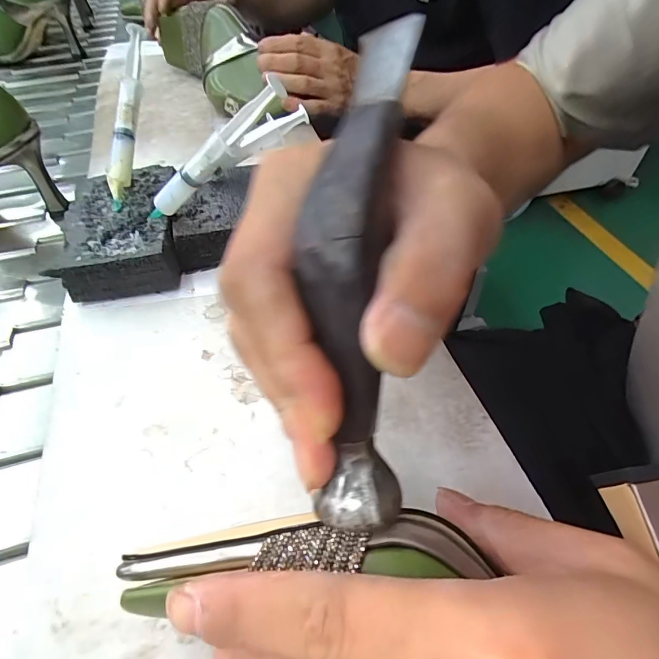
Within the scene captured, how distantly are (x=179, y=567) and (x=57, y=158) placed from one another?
61.5 centimetres

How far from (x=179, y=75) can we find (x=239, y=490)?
1.986 ft

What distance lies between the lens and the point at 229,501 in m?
0.22

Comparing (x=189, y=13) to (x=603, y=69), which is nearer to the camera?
(x=603, y=69)

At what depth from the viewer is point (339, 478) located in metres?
0.13

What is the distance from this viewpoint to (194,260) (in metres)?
0.32

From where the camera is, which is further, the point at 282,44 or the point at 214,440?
the point at 282,44

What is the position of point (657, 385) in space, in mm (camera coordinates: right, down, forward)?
(183, 31, 232)

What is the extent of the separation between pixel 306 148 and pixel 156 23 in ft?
1.94

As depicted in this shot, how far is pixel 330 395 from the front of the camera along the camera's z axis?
0.11 m

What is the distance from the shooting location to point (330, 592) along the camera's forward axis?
0.352 feet

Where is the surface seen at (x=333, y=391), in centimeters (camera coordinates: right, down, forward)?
(0.1, 1.7, 11.4)

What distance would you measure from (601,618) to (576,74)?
304 millimetres

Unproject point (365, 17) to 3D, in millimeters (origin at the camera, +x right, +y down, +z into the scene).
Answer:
(65, -563, 750)

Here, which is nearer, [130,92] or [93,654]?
[93,654]

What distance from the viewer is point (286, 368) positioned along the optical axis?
4.37 inches

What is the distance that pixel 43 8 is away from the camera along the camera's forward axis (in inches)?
29.73

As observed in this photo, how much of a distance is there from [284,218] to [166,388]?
7.12 inches

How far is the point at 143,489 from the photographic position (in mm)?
220

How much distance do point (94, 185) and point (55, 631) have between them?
313 millimetres

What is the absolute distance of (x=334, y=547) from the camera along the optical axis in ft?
0.42

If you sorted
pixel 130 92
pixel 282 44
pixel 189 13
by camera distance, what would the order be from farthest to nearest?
pixel 189 13 > pixel 282 44 > pixel 130 92

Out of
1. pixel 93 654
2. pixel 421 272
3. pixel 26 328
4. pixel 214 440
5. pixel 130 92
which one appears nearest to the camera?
pixel 421 272
